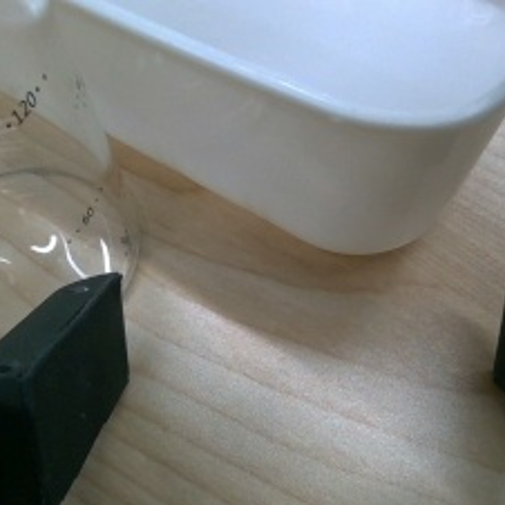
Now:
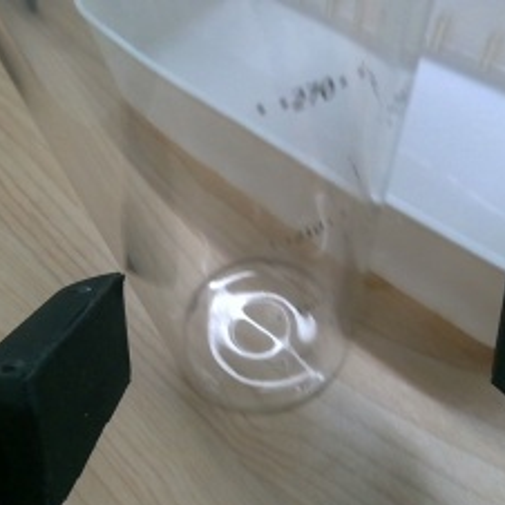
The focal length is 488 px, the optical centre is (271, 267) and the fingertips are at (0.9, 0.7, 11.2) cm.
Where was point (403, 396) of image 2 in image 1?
[211, 330]
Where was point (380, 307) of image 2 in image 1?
[188, 216]
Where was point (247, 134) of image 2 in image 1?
out of view
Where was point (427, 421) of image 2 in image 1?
[244, 361]
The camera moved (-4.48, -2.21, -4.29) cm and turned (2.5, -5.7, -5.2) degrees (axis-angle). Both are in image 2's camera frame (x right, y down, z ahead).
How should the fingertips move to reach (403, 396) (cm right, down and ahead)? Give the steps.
Match in image 1: (211, 330)
Lens distortion: small
With the camera's turn undone = (211, 330) rotated by (-2.5, 5.7, 5.2) degrees = (253, 348)
Disparity in x = 253 - 403 = -150 px
Pixels from centre = 253 - 271 = -18 px
Depth = (focal length · move right - pixels from centre · move ahead) / disparity = (488 · (-4.48) - (-18) · (-4.29)) / (-150) = (-2186.24 - 77.22) / (-150) = -2263.46 / (-150) = 15.1 cm
Right of the camera = (x - centre x) · depth / focal length = (403 - 271) · 15.1 / 488 = 4.1 cm
Down from the camera = (y - centre y) · depth / focal length = (396 - 267) · 15.1 / 488 = 4.0 cm
Offset = (right, down, depth) - fingertips = (4.1, 4.0, 15.1) - (0.9, 0.7, 11.2) = (3.2, 3.3, 3.9) cm
Would closing now pinch that exact spot? no
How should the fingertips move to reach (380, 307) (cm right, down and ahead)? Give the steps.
Match in image 1: (188, 216)
Lens distortion: small
With the camera's turn undone = (188, 216) rotated by (-2.5, 5.7, 5.2) degrees = (241, 233)
Disparity in x = 241 - 380 = -139 px
Pixels from centre = 241 - 271 = -30 px
Depth = (focal length · move right - pixels from centre · move ahead) / disparity = (488 · (-4.48) - (-30) · (-4.29)) / (-139) = (-2186.24 - 128.7) / (-139) = -2314.94 / (-139) = 16.7 cm
Right of the camera = (x - centre x) · depth / focal length = (380 - 271) · 16.7 / 488 = 3.7 cm
Down from the camera = (y - centre y) · depth / focal length = (307 - 267) · 16.7 / 488 = 1.4 cm
Offset = (right, down, depth) - fingertips = (3.7, 1.4, 16.7) - (0.9, 0.7, 11.2) = (2.8, 0.7, 5.5) cm
Would closing now pinch that exact spot? no
